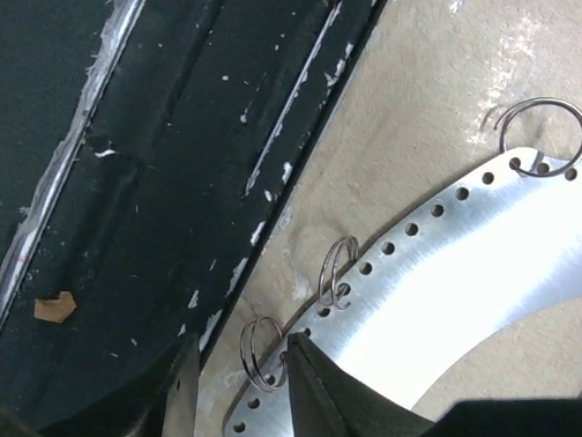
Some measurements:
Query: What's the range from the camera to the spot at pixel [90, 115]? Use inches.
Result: 6 inches
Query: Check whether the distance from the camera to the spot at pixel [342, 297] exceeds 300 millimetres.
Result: No
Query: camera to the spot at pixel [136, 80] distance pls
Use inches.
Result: 6 inches
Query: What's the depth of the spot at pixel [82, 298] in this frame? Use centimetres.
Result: 15 centimetres
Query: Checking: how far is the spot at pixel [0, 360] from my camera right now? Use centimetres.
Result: 14 centimetres
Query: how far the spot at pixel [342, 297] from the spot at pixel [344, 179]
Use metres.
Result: 0.04 metres
